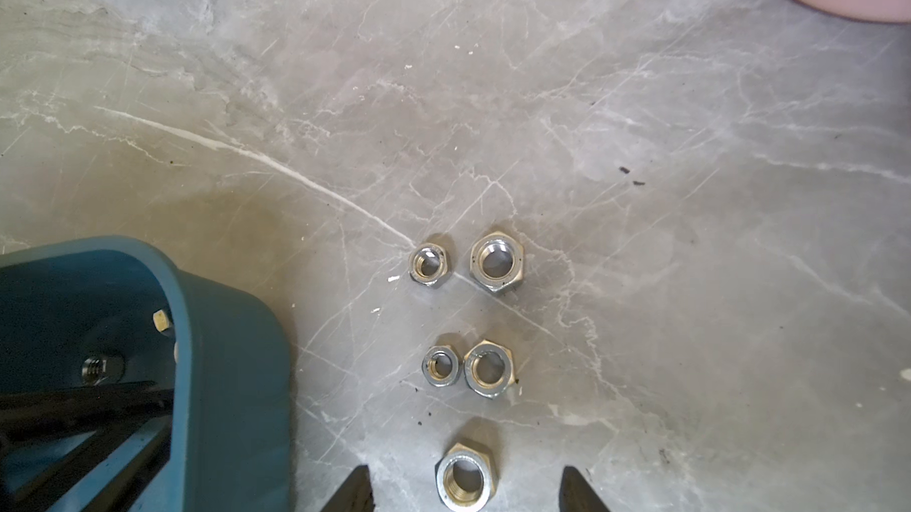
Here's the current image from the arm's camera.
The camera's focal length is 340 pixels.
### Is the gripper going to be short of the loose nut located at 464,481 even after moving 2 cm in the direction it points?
Yes.

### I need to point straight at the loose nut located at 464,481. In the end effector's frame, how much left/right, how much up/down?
0.1 cm to the right; 4.6 cm down.

